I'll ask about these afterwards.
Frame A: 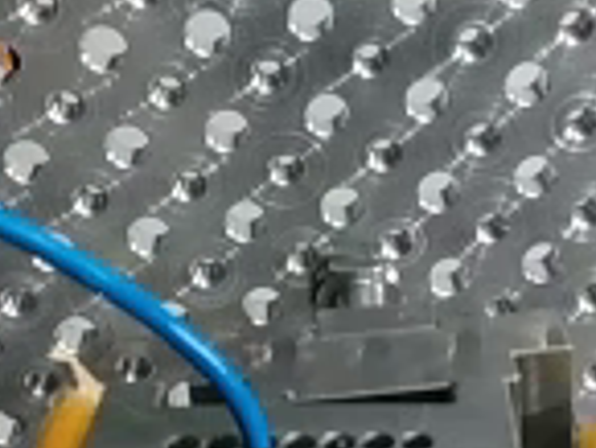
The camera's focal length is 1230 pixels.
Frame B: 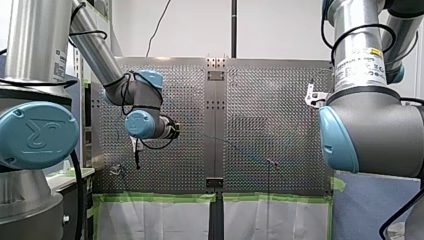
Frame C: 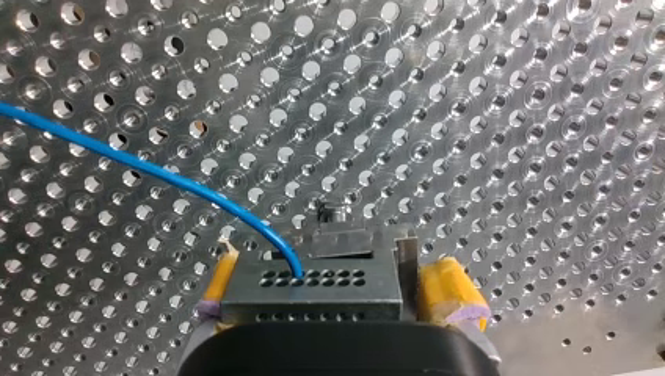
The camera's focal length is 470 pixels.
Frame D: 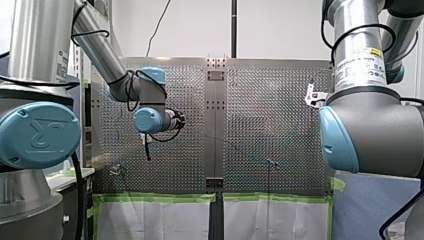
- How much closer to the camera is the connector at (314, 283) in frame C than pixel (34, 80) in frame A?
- 11.4cm.
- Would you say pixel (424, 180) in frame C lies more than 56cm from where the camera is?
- Nope.
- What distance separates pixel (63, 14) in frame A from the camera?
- 23.6cm.
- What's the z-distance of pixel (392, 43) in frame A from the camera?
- 23.9cm.
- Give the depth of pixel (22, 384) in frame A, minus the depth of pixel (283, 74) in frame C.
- 4.3cm.
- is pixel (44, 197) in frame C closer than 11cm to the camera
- Nope.
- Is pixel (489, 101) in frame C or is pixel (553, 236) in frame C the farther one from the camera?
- Pixel (553, 236) in frame C.
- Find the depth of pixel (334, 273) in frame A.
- 25.7cm.
